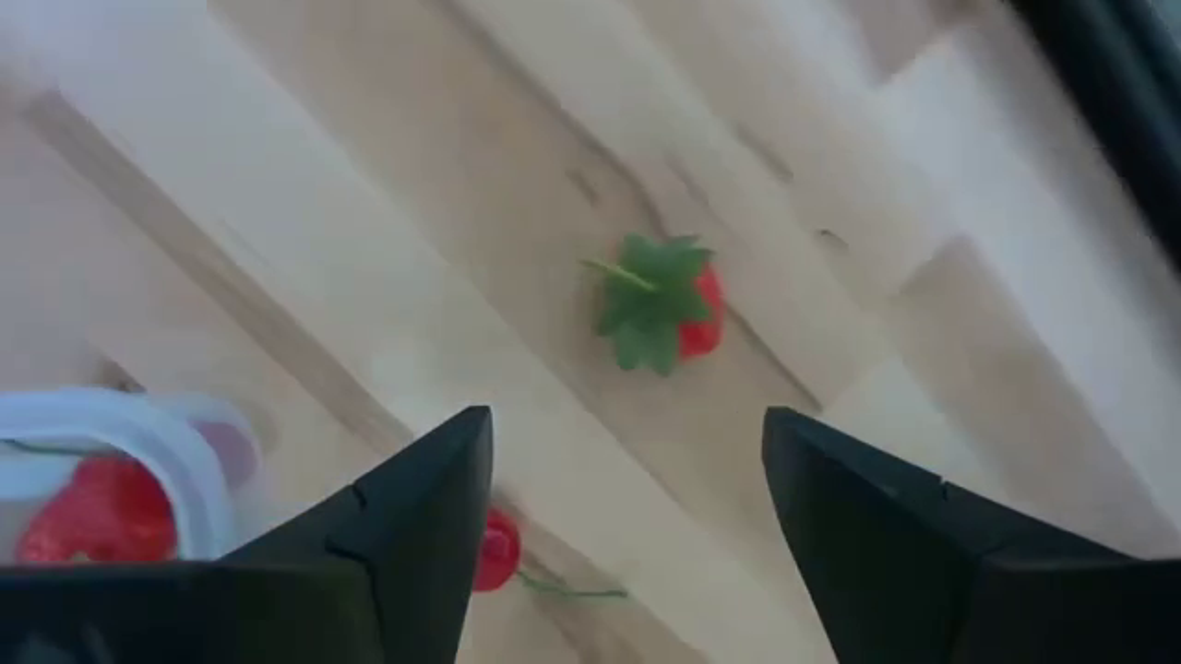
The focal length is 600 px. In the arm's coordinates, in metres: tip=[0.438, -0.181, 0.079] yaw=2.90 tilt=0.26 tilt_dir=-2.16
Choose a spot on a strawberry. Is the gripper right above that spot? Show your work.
Strawberry: pixel (661, 316)
Where the gripper would land: (601, 364)
Gap right in the image ≈ 0.019 m
Gap up in the image ≈ 0.015 m
Image right, in the arm's axes = (cos(yaw), sin(yaw)) = (cos(2.90), sin(2.90)) = (-0.971, 0.239)
Image up, in the arm's axes = (-sin(yaw), cos(yaw)) = (-0.239, -0.971)
Move = gap right × image right + gap up × image up = 0.019 × (-0.971, 0.239) + 0.015 × (-0.239, -0.971) = (-0.022, -0.010) m
Goal = tip + move = (0.438, -0.181) + (-0.022, -0.010) = (0.416, -0.191) m
Length of the move = √((-0.022)² + (-0.010)²) = 0.024 m
Lined up (within 0.02 m)? 0.024 ≥ 0.02, so no
